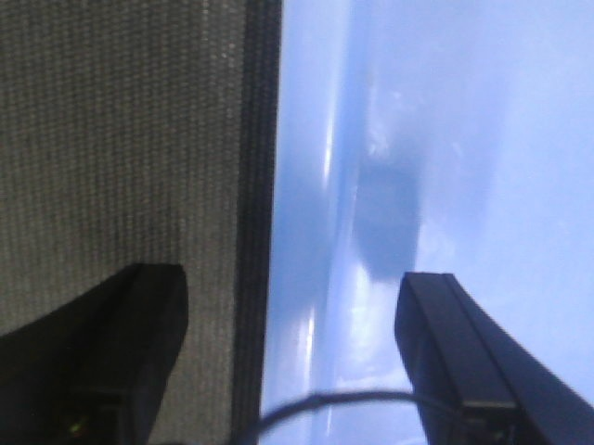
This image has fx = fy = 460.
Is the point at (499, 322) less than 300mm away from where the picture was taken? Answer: Yes
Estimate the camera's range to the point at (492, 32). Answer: 12.4cm
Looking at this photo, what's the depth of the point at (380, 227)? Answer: 13.7cm
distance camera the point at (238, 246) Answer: 14.2cm
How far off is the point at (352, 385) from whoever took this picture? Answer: 15.0cm
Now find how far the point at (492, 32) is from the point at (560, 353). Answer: 10.3cm
